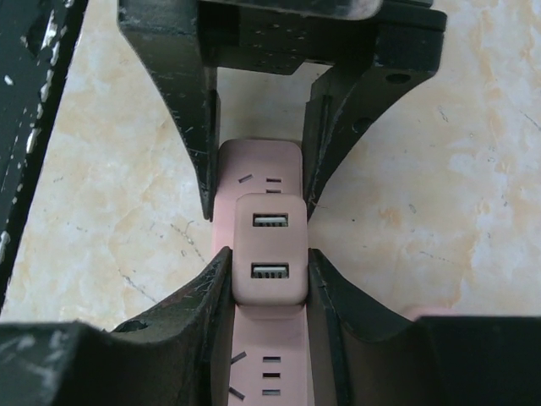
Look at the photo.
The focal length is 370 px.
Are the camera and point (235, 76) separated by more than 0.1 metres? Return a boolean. true
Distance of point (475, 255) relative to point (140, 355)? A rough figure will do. 0.22 metres
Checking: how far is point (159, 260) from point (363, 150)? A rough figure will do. 0.14 metres
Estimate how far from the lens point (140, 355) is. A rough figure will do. 0.05 metres
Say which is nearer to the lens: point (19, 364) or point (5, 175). point (19, 364)
